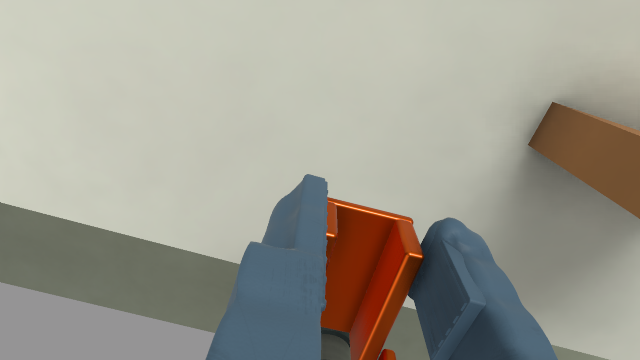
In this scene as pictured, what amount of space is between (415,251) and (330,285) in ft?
0.176

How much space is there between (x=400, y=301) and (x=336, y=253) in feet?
0.117

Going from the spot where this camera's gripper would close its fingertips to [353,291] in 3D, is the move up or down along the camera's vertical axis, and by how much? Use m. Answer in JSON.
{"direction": "down", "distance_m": 0.040}

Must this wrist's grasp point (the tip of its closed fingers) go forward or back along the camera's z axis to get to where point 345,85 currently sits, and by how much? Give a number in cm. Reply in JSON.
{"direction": "forward", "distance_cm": 7.9}

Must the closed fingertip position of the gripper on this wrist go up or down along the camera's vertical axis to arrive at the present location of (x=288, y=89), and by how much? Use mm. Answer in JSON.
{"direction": "up", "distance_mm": 71}

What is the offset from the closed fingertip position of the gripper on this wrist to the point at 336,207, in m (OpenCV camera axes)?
(0.008, -0.002, 0.003)

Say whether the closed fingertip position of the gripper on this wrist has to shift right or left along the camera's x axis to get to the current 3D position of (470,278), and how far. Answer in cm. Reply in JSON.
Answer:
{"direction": "right", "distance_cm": 4.8}

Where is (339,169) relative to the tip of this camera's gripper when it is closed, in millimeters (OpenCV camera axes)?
(14, -21, 102)

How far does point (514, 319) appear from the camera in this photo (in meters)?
0.100

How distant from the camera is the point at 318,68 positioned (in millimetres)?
225

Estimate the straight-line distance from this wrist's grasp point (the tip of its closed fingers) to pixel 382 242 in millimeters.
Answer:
34

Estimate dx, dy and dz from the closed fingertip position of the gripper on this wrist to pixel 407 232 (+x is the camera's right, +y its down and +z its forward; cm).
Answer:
(3.6, 0.8, -0.2)

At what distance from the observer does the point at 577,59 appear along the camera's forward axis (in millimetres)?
219

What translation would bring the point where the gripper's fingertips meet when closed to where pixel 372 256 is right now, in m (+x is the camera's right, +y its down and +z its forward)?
(0.025, 0.021, 0.016)

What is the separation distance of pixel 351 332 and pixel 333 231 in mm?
75

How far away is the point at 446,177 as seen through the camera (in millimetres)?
253

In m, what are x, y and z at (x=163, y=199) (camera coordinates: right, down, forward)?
(-0.114, 0.014, 0.266)

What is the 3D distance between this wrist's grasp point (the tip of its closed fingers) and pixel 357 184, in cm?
11.1

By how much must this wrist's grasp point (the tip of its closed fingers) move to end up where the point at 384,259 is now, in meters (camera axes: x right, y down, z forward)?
(0.029, 0.021, 0.008)

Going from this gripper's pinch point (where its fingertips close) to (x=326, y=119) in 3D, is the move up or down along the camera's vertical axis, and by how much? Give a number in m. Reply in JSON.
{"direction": "up", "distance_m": 0.053}
